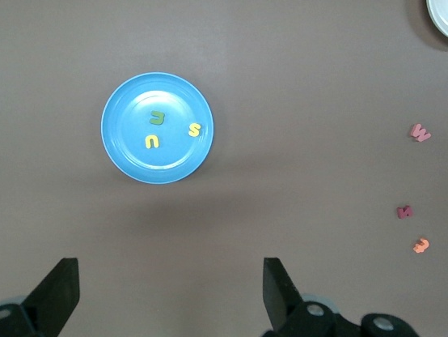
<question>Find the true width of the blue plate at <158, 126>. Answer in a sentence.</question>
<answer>The width of the blue plate at <158, 126> is 19.7 cm.</answer>
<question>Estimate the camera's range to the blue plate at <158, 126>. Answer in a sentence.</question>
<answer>From where the picture was taken, the blue plate at <158, 126> is about 57.0 cm away.</answer>
